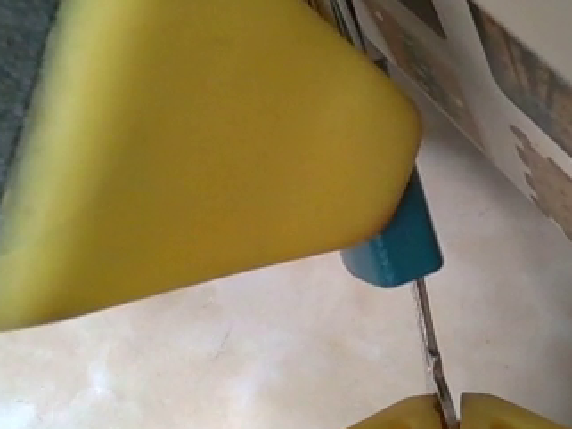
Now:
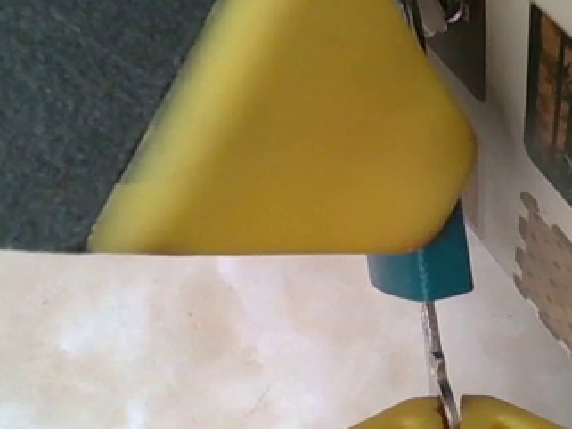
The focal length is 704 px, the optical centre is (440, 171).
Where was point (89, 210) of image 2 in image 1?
moved
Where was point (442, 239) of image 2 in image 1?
moved
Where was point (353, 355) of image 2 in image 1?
[315, 281]
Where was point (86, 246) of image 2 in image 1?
moved
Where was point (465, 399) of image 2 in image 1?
on the gripper
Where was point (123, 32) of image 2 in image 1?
moved
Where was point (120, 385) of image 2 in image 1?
[78, 347]
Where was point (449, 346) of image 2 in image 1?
hidden
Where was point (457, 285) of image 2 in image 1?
moved
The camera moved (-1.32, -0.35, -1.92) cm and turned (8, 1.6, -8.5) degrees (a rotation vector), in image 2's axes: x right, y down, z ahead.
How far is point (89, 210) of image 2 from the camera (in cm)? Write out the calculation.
Same point in image 1: it moved, so can't triangulate
Depth by eye ≈ 5.4 cm
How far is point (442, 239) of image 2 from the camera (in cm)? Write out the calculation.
Same point in image 1: it moved, so can't triangulate
Depth by eye ≈ 8.4 cm
